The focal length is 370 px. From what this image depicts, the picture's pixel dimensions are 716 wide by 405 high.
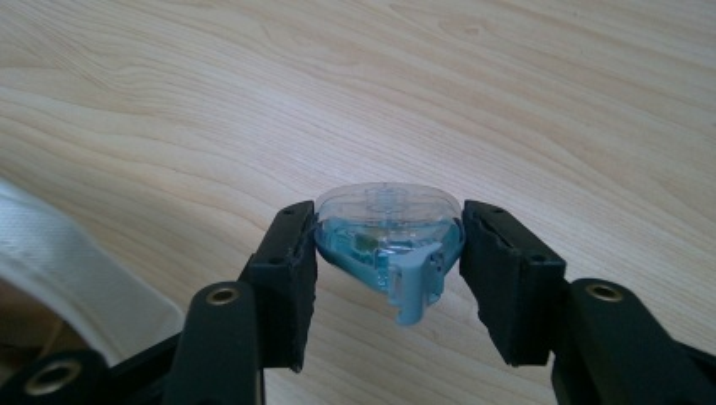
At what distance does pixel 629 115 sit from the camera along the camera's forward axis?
222 millimetres

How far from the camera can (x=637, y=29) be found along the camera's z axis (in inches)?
9.94

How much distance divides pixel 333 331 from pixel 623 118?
0.212 meters

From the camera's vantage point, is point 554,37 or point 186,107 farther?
point 554,37

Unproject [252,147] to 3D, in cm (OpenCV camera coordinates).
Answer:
(-6.1, -3.3, 21.3)

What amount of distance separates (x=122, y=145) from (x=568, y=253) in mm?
255

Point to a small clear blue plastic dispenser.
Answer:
[387, 242]

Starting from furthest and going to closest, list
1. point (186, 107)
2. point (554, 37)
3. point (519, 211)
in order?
1. point (554, 37)
2. point (186, 107)
3. point (519, 211)

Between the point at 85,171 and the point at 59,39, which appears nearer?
the point at 85,171

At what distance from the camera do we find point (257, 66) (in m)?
0.239

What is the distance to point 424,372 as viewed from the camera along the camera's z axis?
0.164 metres

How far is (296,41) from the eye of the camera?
0.248 m

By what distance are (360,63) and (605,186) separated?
6.43 inches

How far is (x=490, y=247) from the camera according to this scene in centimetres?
8.3

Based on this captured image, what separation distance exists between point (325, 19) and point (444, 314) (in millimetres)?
211

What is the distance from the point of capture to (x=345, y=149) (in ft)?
0.699

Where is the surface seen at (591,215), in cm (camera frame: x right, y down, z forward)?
(12.6, 0.6, 19.5)

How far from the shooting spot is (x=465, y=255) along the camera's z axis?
0.096m
